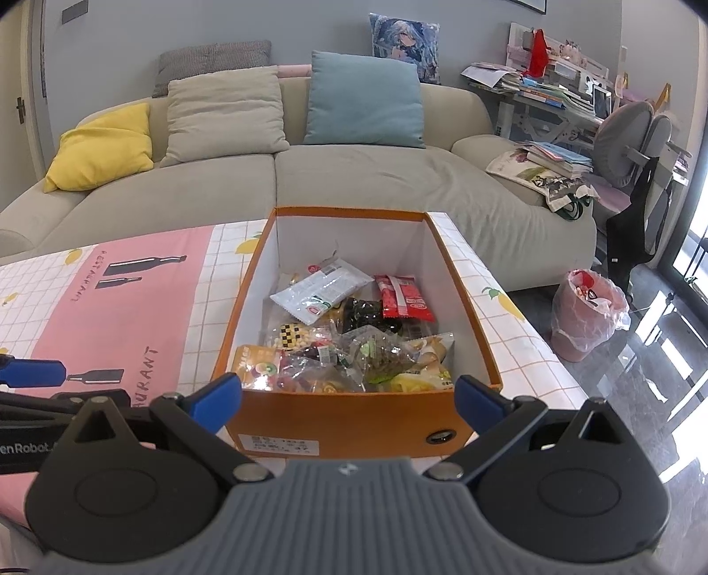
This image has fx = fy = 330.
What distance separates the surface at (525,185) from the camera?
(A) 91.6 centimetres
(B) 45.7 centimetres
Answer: (A) 91.6 centimetres
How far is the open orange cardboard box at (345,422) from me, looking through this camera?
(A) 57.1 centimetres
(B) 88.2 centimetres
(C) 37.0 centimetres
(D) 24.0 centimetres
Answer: (D) 24.0 centimetres
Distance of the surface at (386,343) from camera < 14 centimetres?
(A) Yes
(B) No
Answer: (B) No
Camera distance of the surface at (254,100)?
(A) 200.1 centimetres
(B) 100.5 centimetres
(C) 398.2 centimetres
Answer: (B) 100.5 centimetres
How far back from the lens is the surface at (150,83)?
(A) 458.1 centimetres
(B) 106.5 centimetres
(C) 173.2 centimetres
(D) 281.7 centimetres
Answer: (B) 106.5 centimetres
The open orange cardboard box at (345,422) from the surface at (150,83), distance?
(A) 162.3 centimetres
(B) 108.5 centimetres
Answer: (A) 162.3 centimetres
